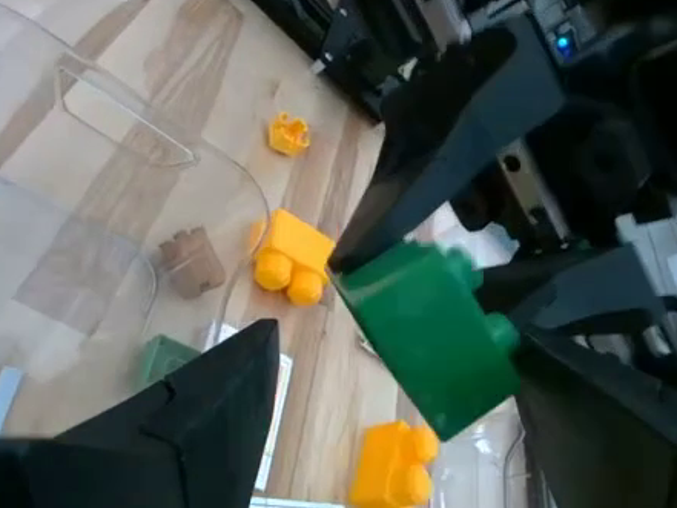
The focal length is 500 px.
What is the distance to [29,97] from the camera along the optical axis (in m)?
0.322

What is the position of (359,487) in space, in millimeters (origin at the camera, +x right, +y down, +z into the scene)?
(17, 178, 378)

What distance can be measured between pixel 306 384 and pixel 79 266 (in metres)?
0.185

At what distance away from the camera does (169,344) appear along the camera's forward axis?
303mm

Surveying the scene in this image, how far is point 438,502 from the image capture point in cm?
44.6

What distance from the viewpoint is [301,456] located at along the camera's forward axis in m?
0.364

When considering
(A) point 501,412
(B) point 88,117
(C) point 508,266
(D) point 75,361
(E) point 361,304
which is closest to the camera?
(E) point 361,304

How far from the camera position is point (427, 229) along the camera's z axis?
61.3cm

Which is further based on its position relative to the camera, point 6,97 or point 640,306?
point 6,97

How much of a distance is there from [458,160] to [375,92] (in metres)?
0.510

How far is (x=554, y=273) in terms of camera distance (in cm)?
14.3

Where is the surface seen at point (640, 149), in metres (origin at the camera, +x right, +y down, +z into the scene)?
(0.096, -0.033, 0.155)

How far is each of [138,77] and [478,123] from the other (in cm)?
33.9

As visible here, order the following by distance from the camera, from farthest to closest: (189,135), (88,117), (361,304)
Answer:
(189,135) → (88,117) → (361,304)

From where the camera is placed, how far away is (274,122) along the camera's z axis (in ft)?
1.555

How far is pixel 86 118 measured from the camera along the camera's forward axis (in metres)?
0.346

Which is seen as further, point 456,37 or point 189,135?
point 189,135

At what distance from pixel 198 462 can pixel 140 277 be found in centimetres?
28.8

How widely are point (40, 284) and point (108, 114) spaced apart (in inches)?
5.49

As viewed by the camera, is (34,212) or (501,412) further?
(501,412)

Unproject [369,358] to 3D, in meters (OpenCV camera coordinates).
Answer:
(0.028, 0.095, 0.455)

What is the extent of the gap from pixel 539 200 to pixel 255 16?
1.537 feet

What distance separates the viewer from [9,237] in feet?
0.927
